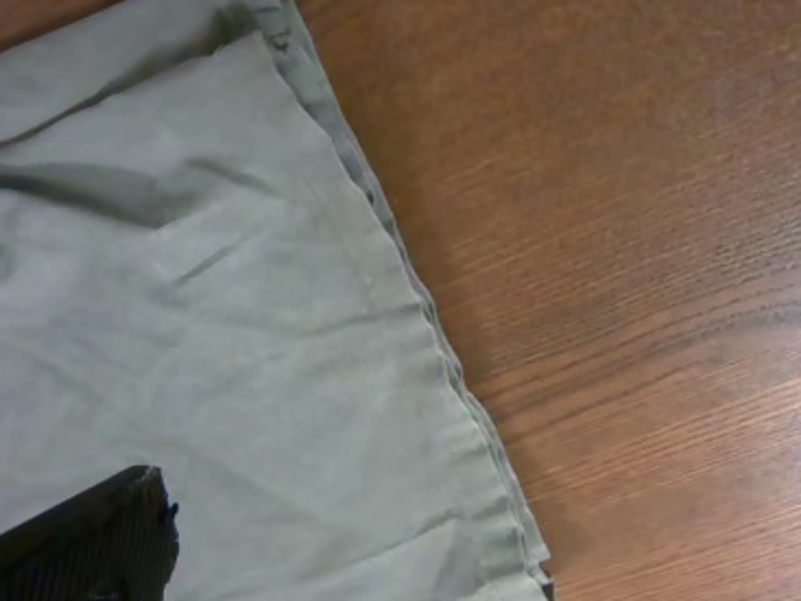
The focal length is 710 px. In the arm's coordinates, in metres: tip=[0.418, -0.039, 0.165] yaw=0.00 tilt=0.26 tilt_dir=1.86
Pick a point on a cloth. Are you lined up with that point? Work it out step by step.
Cloth: pixel (116, 291)
Spot straight below the gripper: (538, 257)
Offset right in the image ~ -0.170 m
Offset up in the image ~ -0.017 m
Image right, in the arm's axes = (cos(yaw), sin(yaw)) = (cos(0.00), sin(0.00)) = (1.000, 0.000)
Image up, in the arm's axes = (-sin(yaw), cos(yaw)) = (0.000, 1.000)
Move = offset right * image right + offset up * image up = -0.170 * (1.000, 0.000) + (-0.017) * (0.000, 1.000) = (-0.170, -0.017) m
New position = tip + move = (0.418, -0.039) + (-0.170, -0.017) = (0.248, -0.056) m
Distance to move = sqrt((-0.170)**2 + (-0.017)**2) = 0.171 m
Lined up (within 0.02 m)? 0.171 >= 0.02, so no
